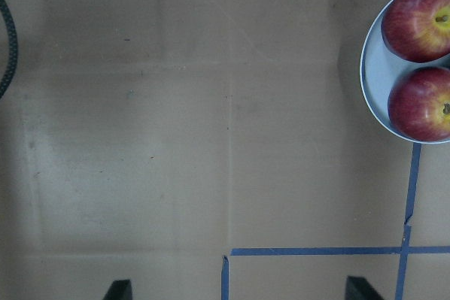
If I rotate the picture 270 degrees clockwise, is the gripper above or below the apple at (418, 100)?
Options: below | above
below
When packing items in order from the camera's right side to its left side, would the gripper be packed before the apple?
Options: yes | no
no
